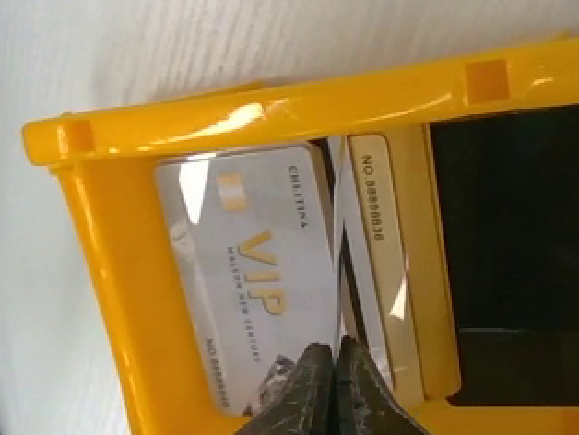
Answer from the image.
I'm trying to tell which is farther from the camera, the spot at pixel x=148, y=67 or the spot at pixel x=399, y=35. -> spot at pixel x=148, y=67
From the camera, how far is the spot at pixel x=432, y=174 (cm)? Just the number. -> 19.9
Looking at this photo, what's the depth of the spot at pixel x=458, y=264 (cm)? Just the number. -> 20.5
What's the depth of the spot at pixel x=260, y=316 in this frame (cm)? Just the number. -> 22.6
how far away is the spot at pixel x=340, y=257 from the camera in this shot
Report lengths in cm. Just the number. -> 21.2
The spot at pixel x=316, y=308 is how far from the camera (cm)? Just the number. -> 21.7
Give an estimate of the distance between the spot at pixel x=458, y=264 and the spot at pixel x=148, y=67. Report lengths in cm. Just the number. -> 11.8
